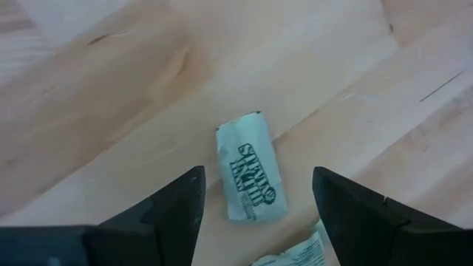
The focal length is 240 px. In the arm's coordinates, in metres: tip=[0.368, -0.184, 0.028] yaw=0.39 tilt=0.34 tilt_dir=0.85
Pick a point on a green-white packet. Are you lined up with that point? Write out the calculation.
Green-white packet: pixel (253, 189)
Going straight down, the gripper lands at: (253, 170)
Offset right in the picture: about 0.000 m
Offset up in the picture: about -0.010 m
Picture right, in the arm's axes = (cos(yaw), sin(yaw)) = (cos(0.39), sin(0.39)) = (0.925, 0.380)
Picture up, in the arm's axes = (-sin(yaw), cos(yaw)) = (-0.380, 0.925)
Move = offset right * picture right + offset up * picture up = 0.000 * (0.925, 0.380) + (-0.010) * (-0.380, 0.925) = (0.004, -0.009) m
Target = tip + move = (0.368, -0.184) + (0.004, -0.009) = (0.372, -0.193) m
Length of the move = sqrt(0.004^2 + (-0.009)^2) = 0.010 m
Lined up (within 0.02 m)? 0.010 < 0.02, so yes
